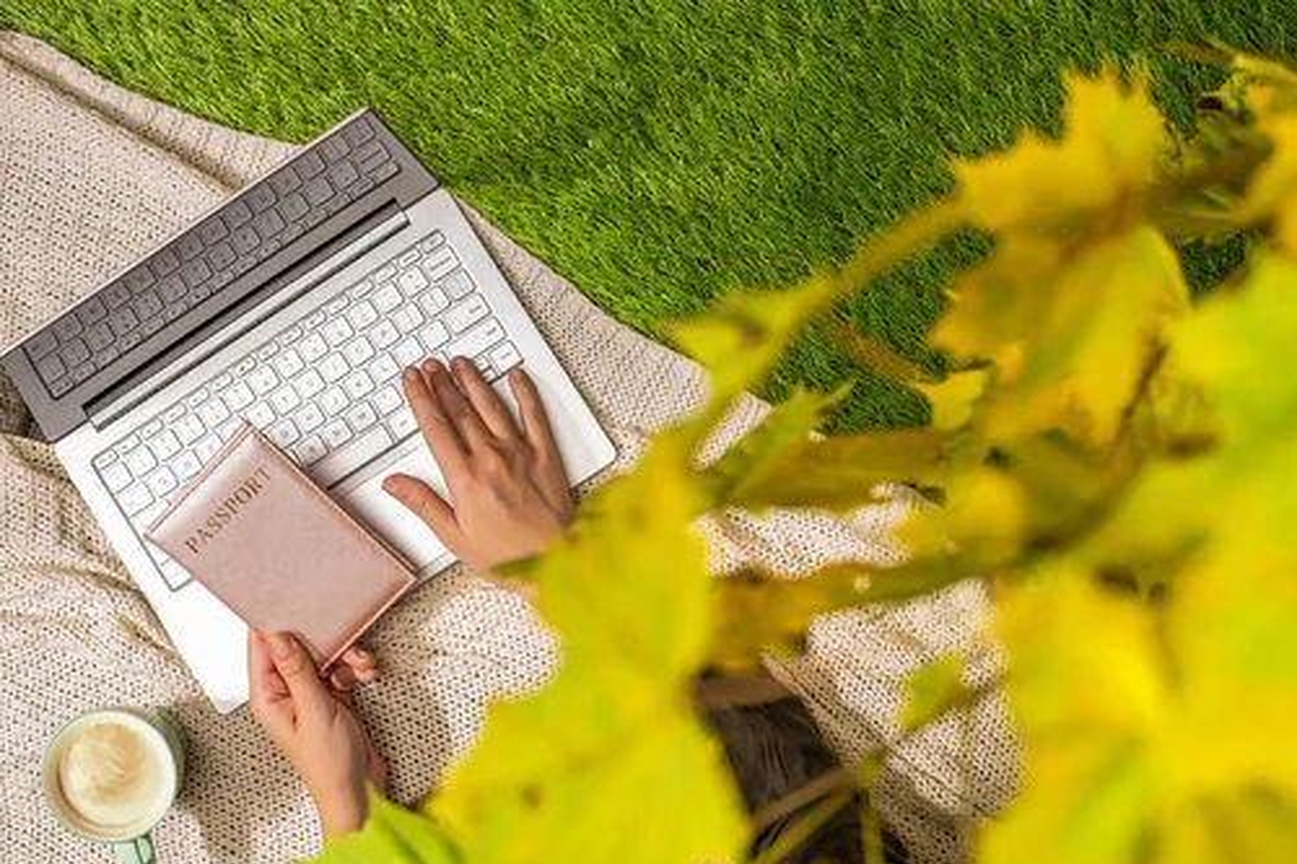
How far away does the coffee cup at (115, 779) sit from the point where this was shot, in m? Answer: Approx. 1.281 metres.
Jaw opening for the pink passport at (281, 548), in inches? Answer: Approx. 3.6 inches.
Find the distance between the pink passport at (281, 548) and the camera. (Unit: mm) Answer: Approx. 1300 millimetres.
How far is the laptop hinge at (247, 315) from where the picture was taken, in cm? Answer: Approx. 132.5 centimetres.
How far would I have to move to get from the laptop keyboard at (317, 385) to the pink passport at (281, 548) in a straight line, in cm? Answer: Approx. 10.7 centimetres.
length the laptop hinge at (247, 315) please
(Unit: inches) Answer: Approx. 9.4 inches.
